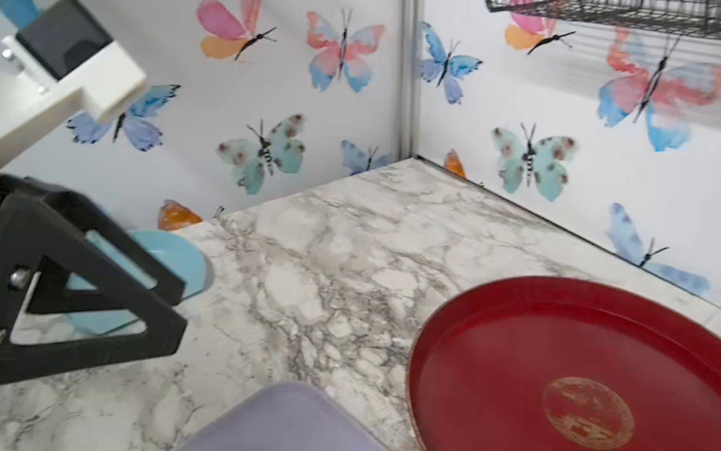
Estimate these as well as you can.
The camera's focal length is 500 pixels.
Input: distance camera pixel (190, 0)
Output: It's roughly 661 millimetres from the lens.
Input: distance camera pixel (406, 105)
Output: It's roughly 898 millimetres from the lens.
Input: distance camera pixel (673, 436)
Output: It's roughly 378 millimetres from the lens.
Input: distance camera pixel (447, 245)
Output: It's roughly 638 millimetres from the lens.
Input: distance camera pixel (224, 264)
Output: It's roughly 602 millimetres from the lens.
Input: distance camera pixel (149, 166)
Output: It's roughly 704 millimetres from the lens.
